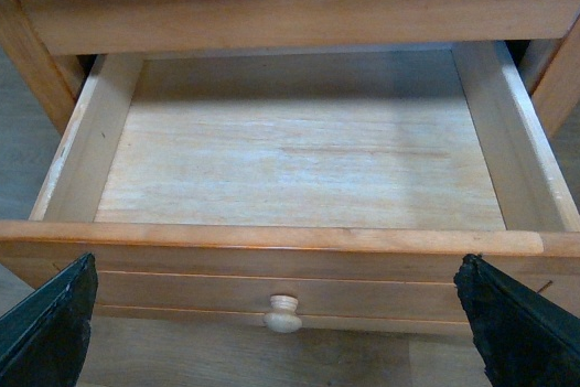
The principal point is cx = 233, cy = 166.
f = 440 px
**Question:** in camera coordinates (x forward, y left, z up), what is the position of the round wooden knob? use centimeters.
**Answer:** (27.0, -3.1, -9.5)

